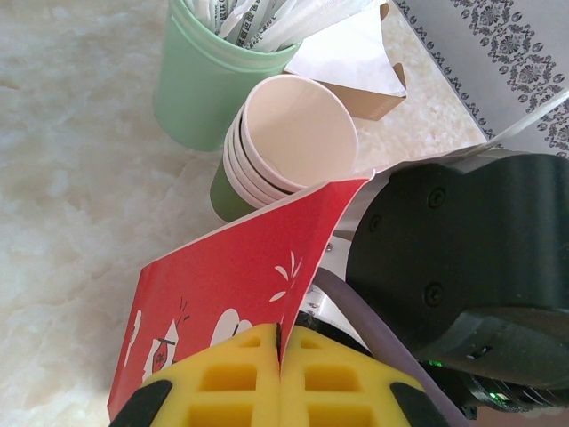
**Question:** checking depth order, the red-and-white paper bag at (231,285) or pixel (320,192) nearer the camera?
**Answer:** pixel (320,192)

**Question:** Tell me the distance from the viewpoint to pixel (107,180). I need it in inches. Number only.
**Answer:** 13.0

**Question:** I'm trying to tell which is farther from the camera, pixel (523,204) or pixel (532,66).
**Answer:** pixel (532,66)

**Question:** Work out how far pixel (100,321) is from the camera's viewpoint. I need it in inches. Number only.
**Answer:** 11.6

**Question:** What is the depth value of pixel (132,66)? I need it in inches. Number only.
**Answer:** 14.6

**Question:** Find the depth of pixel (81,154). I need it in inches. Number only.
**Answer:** 12.9

